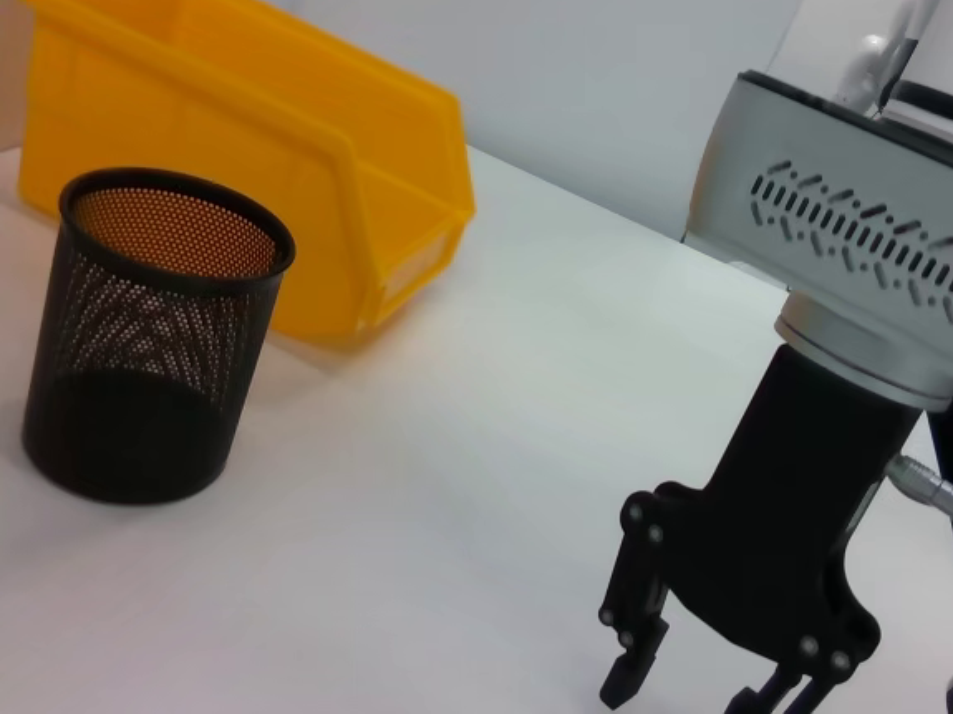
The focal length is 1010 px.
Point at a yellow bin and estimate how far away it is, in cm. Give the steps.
Pixel: (163, 68)
Edges: (33, 50), (452, 254)
Apparent size = √((452 - 33)² + (254 - 50)²) = 466 px
Real size ≈ 23.8 cm
Depth = focal length × real size / apparent size = 1010 × 23.8 / 466 = 51.6 cm
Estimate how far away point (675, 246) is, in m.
0.867
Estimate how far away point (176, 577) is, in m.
0.364
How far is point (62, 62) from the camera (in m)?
0.492
